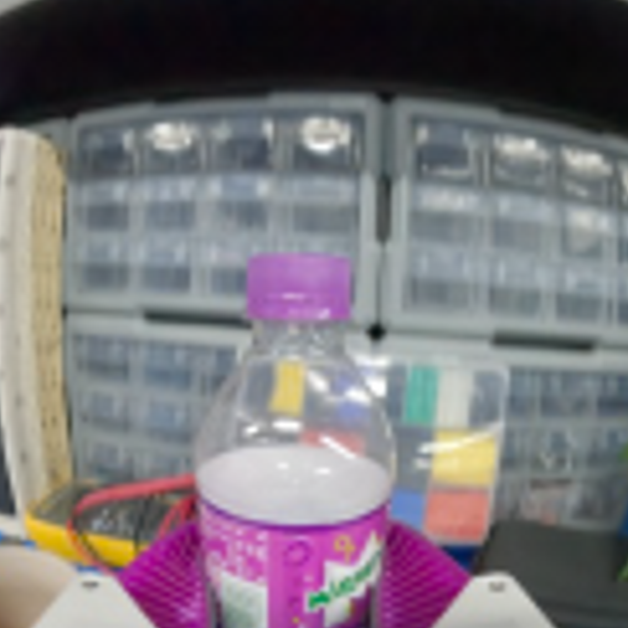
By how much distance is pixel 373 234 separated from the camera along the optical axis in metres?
0.335

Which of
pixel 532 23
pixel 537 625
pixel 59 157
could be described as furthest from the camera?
pixel 59 157

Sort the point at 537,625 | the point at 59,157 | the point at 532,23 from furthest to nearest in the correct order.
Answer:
the point at 59,157 > the point at 532,23 > the point at 537,625

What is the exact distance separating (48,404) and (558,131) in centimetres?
49.1

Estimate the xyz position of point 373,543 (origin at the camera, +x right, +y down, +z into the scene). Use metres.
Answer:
(0.016, 0.059, 0.105)

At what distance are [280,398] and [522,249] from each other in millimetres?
290

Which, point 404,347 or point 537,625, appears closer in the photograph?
point 537,625

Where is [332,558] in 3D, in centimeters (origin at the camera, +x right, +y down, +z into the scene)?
(0.5, 5.9, 9.8)

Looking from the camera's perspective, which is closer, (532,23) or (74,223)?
(532,23)

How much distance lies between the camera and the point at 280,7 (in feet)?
0.910

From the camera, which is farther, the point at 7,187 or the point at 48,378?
the point at 48,378

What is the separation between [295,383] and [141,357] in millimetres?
299

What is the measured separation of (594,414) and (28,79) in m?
0.652

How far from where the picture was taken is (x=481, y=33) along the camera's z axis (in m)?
0.287

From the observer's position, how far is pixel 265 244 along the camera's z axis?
0.346 m

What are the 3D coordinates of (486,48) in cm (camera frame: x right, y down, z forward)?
(15.1, -23.0, 31.8)

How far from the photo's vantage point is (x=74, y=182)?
35.1 cm

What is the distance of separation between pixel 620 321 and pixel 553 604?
0.241 m

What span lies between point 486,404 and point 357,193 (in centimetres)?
18.1

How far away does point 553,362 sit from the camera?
330mm

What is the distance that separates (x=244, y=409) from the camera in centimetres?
10.5

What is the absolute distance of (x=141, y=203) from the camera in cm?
34.9

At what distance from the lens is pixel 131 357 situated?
368mm
